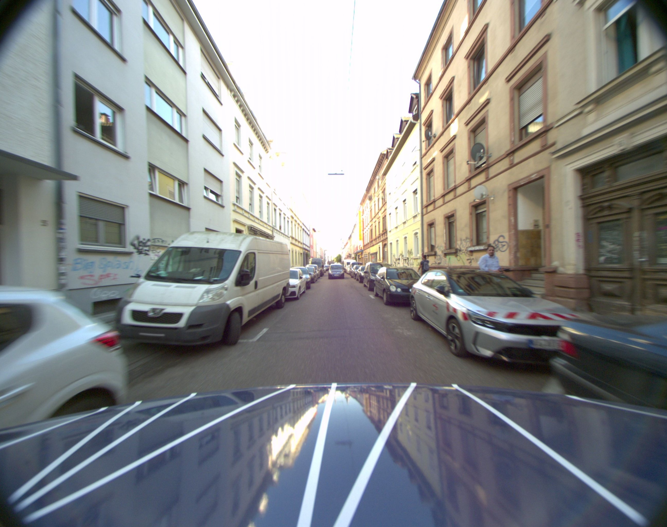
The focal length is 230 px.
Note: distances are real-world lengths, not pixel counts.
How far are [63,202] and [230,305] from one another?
4279mm

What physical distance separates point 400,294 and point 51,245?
8.83m

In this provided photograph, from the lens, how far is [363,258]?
174 ft

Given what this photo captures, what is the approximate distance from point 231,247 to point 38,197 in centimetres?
361

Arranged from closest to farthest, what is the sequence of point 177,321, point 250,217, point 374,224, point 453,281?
point 177,321
point 453,281
point 250,217
point 374,224

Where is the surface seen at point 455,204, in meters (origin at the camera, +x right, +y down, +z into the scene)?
(6.06, -3.09, 11.73)

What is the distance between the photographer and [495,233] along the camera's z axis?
8920mm

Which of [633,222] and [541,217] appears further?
[541,217]

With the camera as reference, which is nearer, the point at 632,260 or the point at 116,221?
the point at 632,260

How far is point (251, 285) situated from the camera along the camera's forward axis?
5.58m

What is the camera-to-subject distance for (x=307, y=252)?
46162 mm

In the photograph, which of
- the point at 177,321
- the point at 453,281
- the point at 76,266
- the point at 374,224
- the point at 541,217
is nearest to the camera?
the point at 177,321

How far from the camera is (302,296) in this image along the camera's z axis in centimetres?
1300

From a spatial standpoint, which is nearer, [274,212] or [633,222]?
[633,222]

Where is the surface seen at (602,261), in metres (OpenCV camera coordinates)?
(6.39, -0.10, 5.60)

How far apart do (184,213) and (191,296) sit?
6258 mm

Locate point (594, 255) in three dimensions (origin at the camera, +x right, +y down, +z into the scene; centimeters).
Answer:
(632, -26, 570)

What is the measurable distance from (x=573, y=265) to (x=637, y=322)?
5.43ft

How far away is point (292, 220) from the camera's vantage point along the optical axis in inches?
1246

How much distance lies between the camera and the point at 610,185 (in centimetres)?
529

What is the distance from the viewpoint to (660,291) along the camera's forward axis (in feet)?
14.9

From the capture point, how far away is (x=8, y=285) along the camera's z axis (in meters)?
4.23

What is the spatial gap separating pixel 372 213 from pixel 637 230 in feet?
114
